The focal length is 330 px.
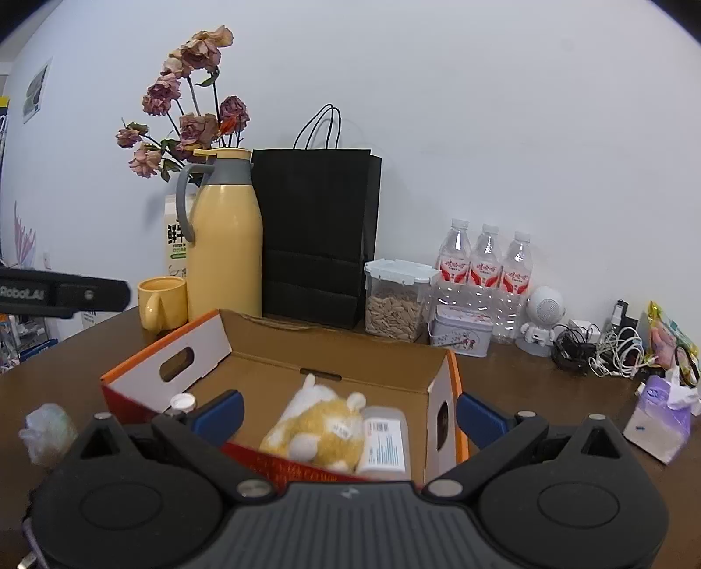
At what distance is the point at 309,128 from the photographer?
621mm

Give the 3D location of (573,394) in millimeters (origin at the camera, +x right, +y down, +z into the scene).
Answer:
(364, 128, 435)

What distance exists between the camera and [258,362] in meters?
0.452

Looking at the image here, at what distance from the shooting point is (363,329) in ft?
1.989

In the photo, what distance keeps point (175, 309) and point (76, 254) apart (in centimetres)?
98.1

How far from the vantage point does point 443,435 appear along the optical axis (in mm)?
287

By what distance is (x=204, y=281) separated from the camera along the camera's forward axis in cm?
49.8

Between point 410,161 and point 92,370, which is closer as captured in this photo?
point 92,370

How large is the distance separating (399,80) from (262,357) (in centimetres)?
59.7

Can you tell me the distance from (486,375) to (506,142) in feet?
1.474

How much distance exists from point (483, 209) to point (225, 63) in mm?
735

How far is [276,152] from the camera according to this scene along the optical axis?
1.836ft

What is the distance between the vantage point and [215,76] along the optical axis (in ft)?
1.276

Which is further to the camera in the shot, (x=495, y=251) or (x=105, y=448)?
(x=495, y=251)

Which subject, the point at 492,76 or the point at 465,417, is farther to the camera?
the point at 492,76

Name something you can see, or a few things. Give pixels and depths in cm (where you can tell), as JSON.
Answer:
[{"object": "tissue pack", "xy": [657, 420]}, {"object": "crumpled wrapper", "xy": [46, 431]}, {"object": "yellow thermos", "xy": [224, 245], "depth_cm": 48.4}, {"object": "open cardboard box", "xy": [210, 332], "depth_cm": 41.9}, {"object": "label", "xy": [386, 442], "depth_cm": 23.3}, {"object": "white-capped bottle", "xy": [182, 401], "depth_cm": 33.1}]

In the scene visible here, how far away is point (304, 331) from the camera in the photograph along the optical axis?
42.5cm

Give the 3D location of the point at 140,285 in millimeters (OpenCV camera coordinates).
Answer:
(-385, -56, 503)
